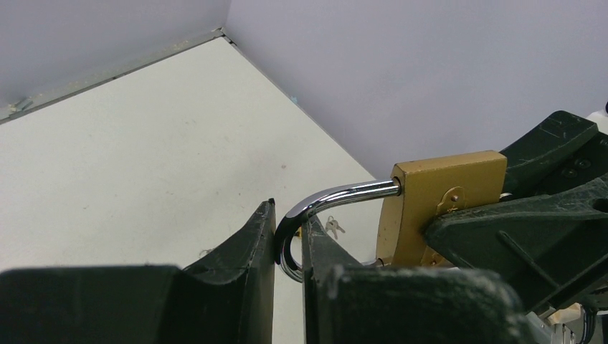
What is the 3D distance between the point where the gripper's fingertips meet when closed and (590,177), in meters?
0.15

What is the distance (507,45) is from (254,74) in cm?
57.4

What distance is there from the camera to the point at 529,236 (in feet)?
0.46

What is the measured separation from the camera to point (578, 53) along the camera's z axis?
0.52 meters

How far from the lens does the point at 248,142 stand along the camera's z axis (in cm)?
71.9

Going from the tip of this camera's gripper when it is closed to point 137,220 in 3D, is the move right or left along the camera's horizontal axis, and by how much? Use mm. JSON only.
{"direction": "left", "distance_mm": 285}

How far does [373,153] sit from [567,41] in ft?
1.47

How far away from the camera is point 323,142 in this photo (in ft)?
2.68

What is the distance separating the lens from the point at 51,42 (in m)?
0.53

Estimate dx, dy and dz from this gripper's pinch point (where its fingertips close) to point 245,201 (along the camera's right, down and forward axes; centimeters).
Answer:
(-11.3, 3.7, 49.6)

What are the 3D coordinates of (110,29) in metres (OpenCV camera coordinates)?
(-0.377, -0.288, 0.603)

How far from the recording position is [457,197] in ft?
0.44

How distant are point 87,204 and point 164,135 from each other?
0.19 m

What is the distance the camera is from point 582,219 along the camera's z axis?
5.53 inches

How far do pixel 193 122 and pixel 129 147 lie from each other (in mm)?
142

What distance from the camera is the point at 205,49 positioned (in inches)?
31.59

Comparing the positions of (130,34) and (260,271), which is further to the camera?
(130,34)

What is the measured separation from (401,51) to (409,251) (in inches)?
24.90

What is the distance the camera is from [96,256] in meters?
0.49

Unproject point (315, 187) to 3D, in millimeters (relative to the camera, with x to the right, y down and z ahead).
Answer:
(32, 27, 738)

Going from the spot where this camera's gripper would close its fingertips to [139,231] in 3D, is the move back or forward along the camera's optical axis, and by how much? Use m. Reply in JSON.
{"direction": "forward", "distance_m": 0.386}

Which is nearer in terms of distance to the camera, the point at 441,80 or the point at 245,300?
the point at 245,300

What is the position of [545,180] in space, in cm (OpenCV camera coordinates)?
(13.5, 0.3, 17.0)

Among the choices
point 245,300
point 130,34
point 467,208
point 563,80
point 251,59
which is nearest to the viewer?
point 245,300

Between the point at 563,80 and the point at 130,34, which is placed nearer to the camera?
the point at 563,80

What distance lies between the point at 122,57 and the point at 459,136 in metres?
0.77

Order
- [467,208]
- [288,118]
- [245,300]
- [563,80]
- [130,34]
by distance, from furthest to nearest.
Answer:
1. [288,118]
2. [130,34]
3. [563,80]
4. [467,208]
5. [245,300]
